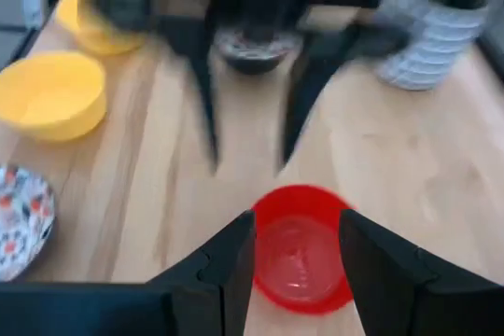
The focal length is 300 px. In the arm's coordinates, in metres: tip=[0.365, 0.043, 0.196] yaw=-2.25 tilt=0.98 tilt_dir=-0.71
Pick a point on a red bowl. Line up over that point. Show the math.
Red bowl: at (300, 279)
Where the gripper would land: (268, 317)
Gap right in the picture ≈ 0.028 m
Gap up in the picture ≈ 0.029 m
Picture right, in the arm's axes = (cos(yaw), sin(yaw)) = (cos(-2.25), sin(-2.25)) = (-0.628, -0.778)
Picture up, in the arm's axes = (-sin(yaw), cos(yaw)) = (0.778, -0.628)
Move = gap right × picture right + gap up × picture up = 0.028 × (-0.628, -0.778) + 0.029 × (0.778, -0.628) = (0.005, -0.040) m
New position = tip + move = (0.365, 0.043) + (0.005, -0.040) = (0.370, 0.003) m
Length of the move = √(0.005² + (-0.040)²) = 0.040 m
Lined up before the move (within 0.02 m)? 0.040 ≥ 0.02, so no
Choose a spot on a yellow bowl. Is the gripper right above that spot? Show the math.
Yellow bowl: at (45, 93)
Where the gripper would land: (268, 317)
Gap right in the picture ≈ -0.278 m
Gap up in the picture ≈ 0.242 m
Picture right, in the arm's axes = (cos(yaw), sin(yaw)) = (cos(-2.25), sin(-2.25)) = (-0.628, -0.778)
Picture up, in the arm's axes = (-sin(yaw), cos(yaw)) = (0.778, -0.628)
Move = gap right × picture right + gap up × picture up = -0.278 × (-0.628, -0.778) + 0.242 × (0.778, -0.628) = (0.363, 0.064) m
New position = tip + move = (0.365, 0.043) + (0.363, 0.064) = (0.728, 0.107) m
Length of the move = √(0.363² + 0.064²) = 0.369 m
Lined up (within 0.02 m)? 0.369 ≥ 0.02, so no
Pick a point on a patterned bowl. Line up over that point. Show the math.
Patterned bowl: at (9, 196)
Where the gripper would land: (268, 317)
Gap right in the picture ≈ -0.247 m
Gap up in the picture ≈ 0.095 m
Picture right, in the arm's axes = (cos(yaw), sin(yaw)) = (cos(-2.25), sin(-2.25)) = (-0.628, -0.778)
Picture up, in the arm's axes = (-sin(yaw), cos(yaw)) = (0.778, -0.628)
Move = gap right × picture right + gap up × picture up = -0.247 × (-0.628, -0.778) + 0.095 × (0.778, -0.628) = (0.229, 0.133) m
New position = tip + move = (0.365, 0.043) + (0.229, 0.133) = (0.594, 0.176) m
Length of the move = √(0.229² + 0.133²) = 0.265 m
Lined up before the move (within 0.02 m)? 0.265 ≥ 0.02, so no
